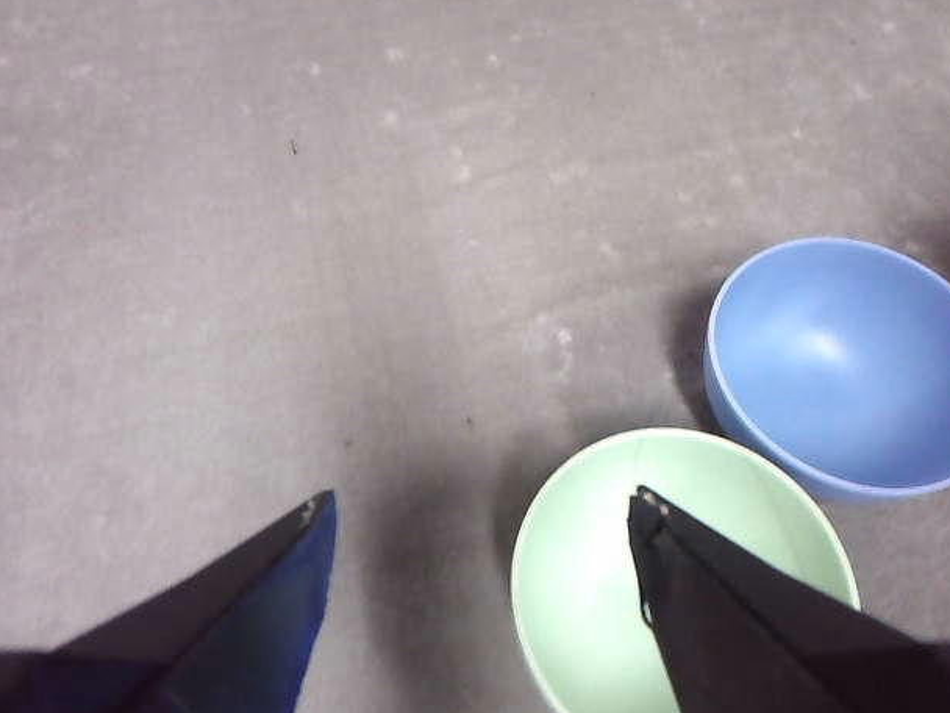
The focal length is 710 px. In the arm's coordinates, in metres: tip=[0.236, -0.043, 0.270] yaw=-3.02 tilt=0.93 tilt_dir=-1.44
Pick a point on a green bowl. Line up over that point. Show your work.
Green bowl: at (597, 604)
Going straight down, the gripper lands at: (497, 709)
Offset right in the picture ≈ 0.053 m
Offset up in the picture ≈ 0.047 m
Picture right, in the arm's axes = (cos(yaw), sin(yaw)) = (cos(-3.02), sin(-3.02)) = (-0.993, -0.121)
Picture up, in the arm's axes = (-sin(yaw), cos(yaw)) = (0.121, -0.993)
Move = offset right × picture right + offset up × picture up = 0.053 × (-0.993, -0.121) + 0.047 × (0.121, -0.993) = (-0.047, -0.053) m
Target = tip + move = (0.236, -0.043) + (-0.047, -0.053) = (0.189, -0.096) m
Length of the move = √((-0.047)² + (-0.053)²) = 0.071 m
Lined up before the move (within 0.02 m)? 0.071 ≥ 0.02, so no
